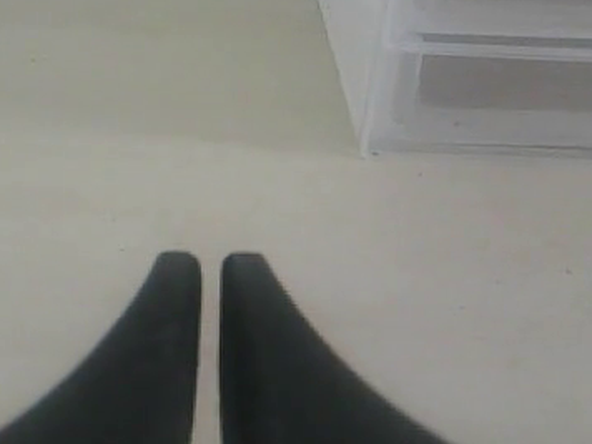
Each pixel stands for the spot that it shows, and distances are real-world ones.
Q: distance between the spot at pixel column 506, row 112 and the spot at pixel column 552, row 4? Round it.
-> 3 inches
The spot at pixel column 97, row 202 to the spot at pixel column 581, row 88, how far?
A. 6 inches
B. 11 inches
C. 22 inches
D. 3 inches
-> B. 11 inches
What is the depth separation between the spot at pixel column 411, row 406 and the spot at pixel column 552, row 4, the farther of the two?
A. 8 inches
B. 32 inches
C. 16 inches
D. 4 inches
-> D. 4 inches
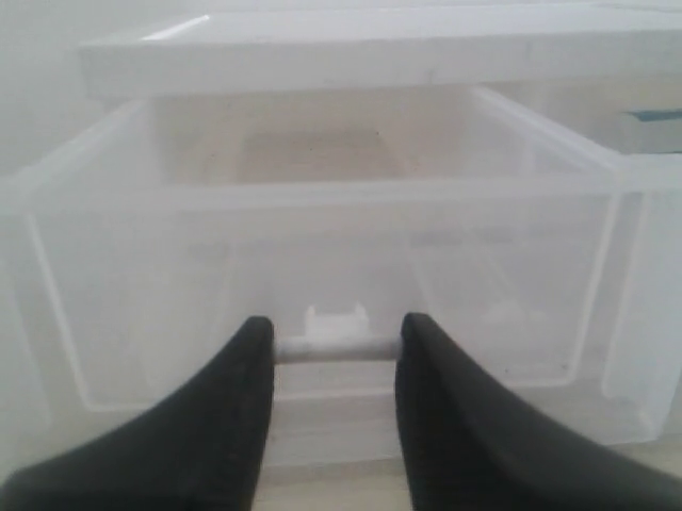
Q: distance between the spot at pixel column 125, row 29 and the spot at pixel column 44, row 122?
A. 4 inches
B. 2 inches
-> A. 4 inches
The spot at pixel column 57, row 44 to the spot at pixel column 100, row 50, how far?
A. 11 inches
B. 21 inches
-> A. 11 inches
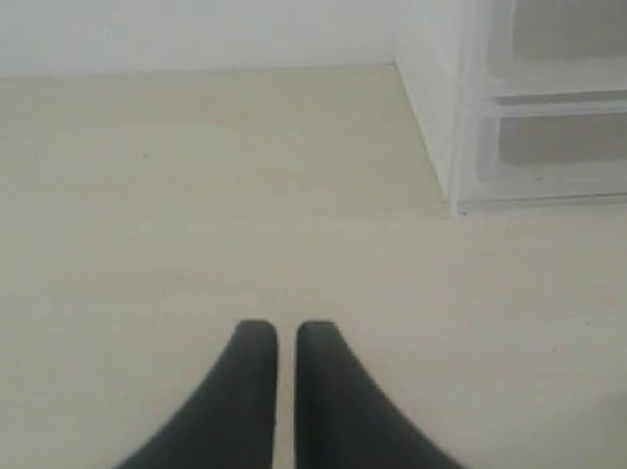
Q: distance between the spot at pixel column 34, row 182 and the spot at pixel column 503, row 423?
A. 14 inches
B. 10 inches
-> A. 14 inches
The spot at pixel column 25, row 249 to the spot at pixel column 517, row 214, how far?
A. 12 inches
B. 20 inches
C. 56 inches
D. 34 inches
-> A. 12 inches
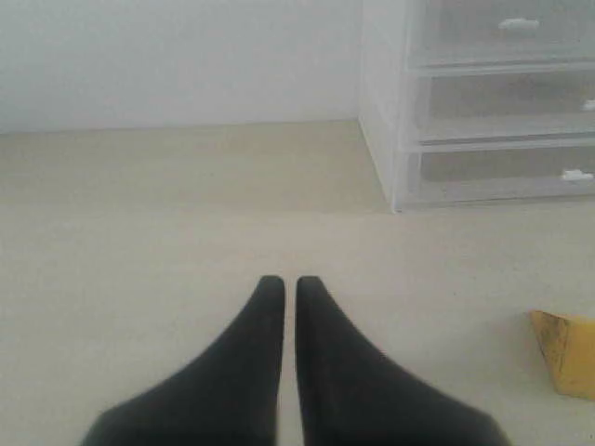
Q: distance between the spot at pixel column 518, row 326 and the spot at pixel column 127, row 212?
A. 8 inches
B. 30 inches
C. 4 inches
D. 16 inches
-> D. 16 inches
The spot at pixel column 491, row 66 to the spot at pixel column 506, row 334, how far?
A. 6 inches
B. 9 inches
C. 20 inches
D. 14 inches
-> B. 9 inches
